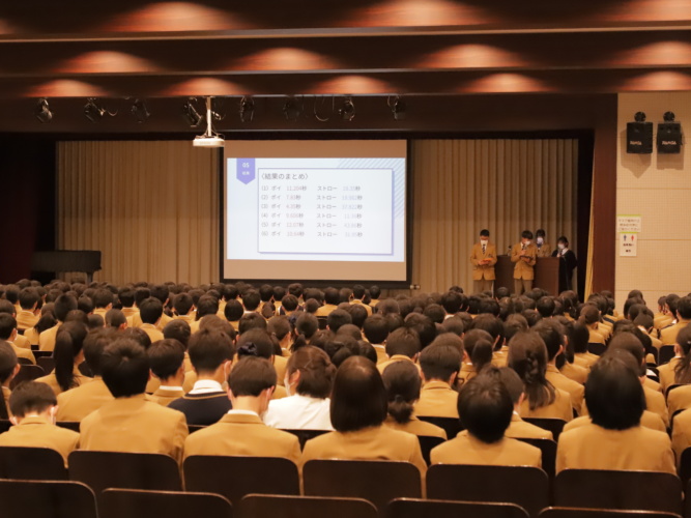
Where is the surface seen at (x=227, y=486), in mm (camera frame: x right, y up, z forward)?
(-388, -747, 2904)

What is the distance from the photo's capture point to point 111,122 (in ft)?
47.2

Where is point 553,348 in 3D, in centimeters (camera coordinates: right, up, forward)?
(116, -50, 497)

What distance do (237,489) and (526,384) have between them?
1899 mm

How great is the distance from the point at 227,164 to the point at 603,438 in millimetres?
12859

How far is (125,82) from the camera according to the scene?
38.4 ft

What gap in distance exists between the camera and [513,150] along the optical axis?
16.9 metres

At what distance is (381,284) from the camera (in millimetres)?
15474

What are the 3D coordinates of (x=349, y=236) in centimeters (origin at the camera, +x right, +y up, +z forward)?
(7, 39, 1539)

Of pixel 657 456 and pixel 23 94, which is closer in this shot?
pixel 657 456

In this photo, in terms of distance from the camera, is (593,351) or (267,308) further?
(267,308)

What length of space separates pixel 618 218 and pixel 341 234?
15.4 ft

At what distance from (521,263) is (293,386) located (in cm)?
1118

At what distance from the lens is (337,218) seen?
15.4 meters

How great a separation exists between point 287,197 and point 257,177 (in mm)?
633

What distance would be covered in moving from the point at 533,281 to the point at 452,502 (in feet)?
43.1

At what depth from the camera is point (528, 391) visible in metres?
4.34

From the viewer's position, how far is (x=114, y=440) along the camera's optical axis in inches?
132

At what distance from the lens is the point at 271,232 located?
1550 centimetres

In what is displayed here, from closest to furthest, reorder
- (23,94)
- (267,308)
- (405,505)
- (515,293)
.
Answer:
(405,505) < (267,308) < (23,94) < (515,293)

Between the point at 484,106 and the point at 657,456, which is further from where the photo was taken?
the point at 484,106

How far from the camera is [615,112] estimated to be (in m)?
13.1

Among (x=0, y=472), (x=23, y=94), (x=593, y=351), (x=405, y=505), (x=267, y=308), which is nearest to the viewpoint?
(x=405, y=505)
